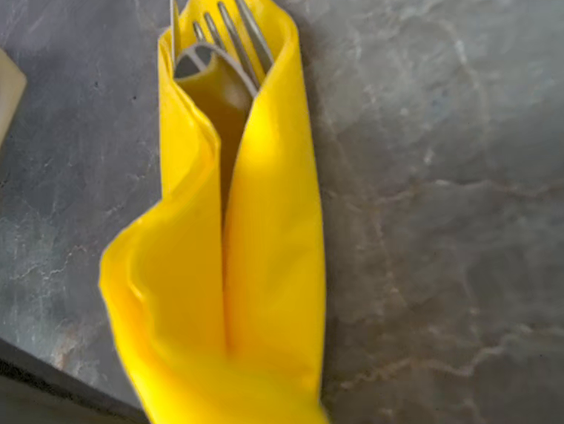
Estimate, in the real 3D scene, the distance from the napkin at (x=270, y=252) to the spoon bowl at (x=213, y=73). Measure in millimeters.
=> I'd say 45 mm.
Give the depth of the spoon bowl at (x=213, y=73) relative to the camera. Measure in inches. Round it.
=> Its depth is about 5 in.
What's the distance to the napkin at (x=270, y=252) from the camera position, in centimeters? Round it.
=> The napkin at (x=270, y=252) sits about 10 cm away.
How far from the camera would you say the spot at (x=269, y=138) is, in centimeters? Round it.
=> That's 10 cm.
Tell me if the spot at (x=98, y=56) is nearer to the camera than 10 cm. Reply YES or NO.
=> NO
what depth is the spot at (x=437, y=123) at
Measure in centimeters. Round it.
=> About 9 cm.
